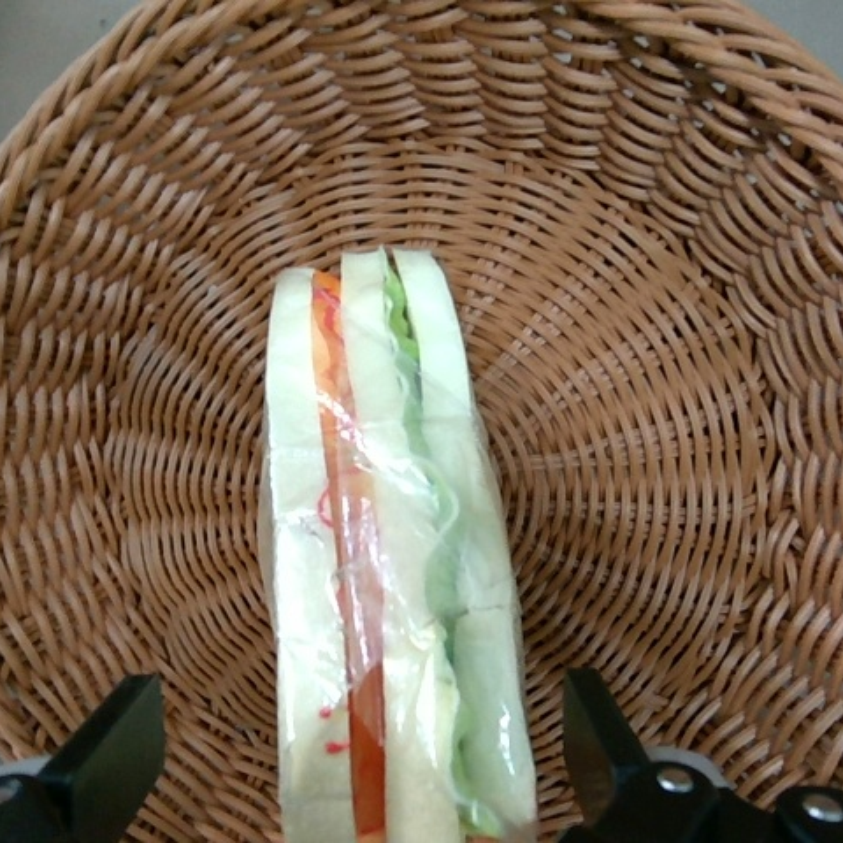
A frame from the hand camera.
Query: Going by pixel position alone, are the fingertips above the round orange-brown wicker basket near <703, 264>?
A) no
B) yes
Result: A
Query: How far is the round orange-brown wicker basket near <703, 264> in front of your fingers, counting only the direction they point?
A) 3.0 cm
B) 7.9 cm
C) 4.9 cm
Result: C
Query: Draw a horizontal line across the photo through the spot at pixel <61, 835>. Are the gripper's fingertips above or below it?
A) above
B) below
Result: A
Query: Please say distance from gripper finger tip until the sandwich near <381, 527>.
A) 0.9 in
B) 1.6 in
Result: B
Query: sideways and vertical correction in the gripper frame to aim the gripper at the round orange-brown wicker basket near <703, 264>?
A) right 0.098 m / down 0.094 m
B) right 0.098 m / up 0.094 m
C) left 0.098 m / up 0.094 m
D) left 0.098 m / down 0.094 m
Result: B
